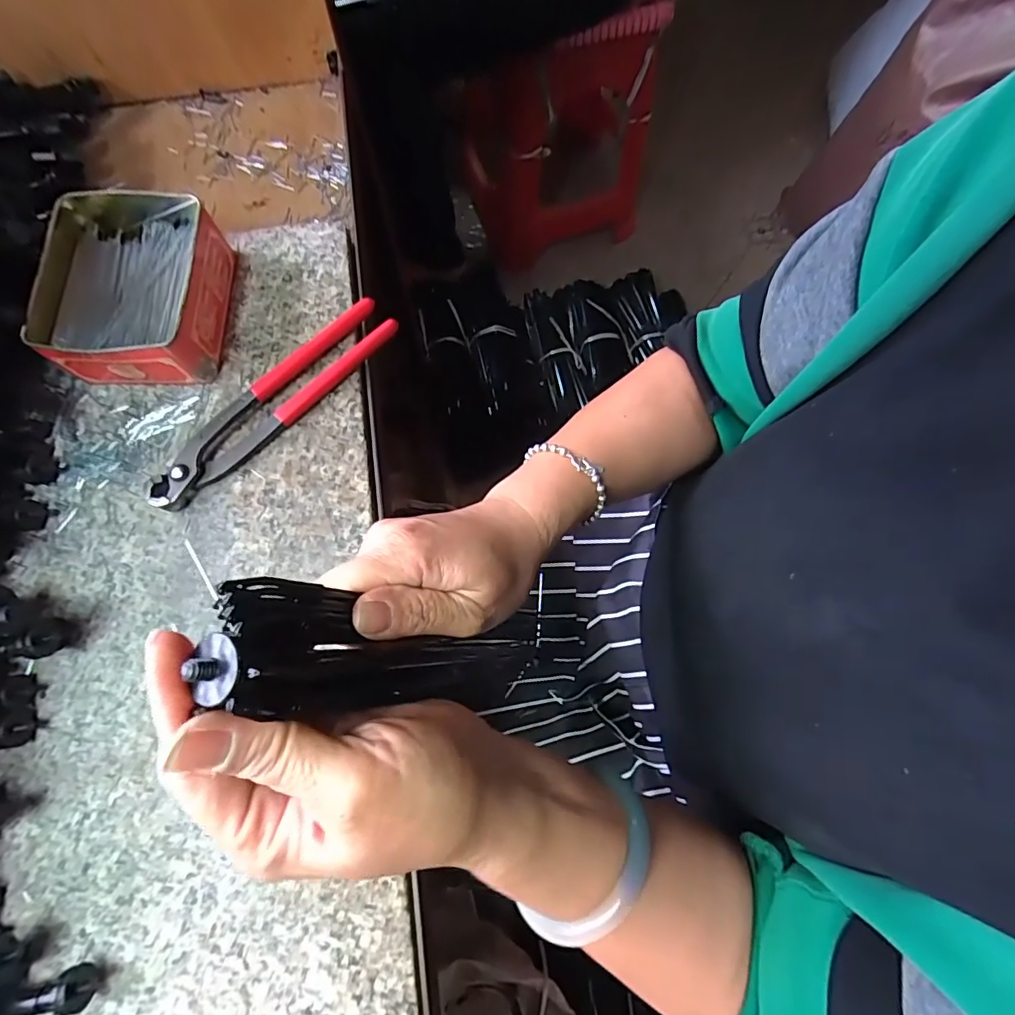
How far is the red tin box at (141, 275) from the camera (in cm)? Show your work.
Edges: (32, 286), (233, 286)
Actual size across the line of sight ≈ 14.0 cm
Apparent size = 233 − 32 = 201 px
Focal length ≈ 510 px
Depth = focal length × actual size ÷ apparent size = 510 × 14.0 ÷ 201 = 35.5 cm
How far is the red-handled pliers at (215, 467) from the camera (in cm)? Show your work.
Edges: (153, 506), (388, 319)
Actual size across the line of sight ≈ 20.6 cm
Apparent size = √((388 − 153)² + (506 − 319)²) = 300 px
Depth = focal length × actual size ÷ apparent size = 510 × 20.6 ÷ 300 = 35.0 cm
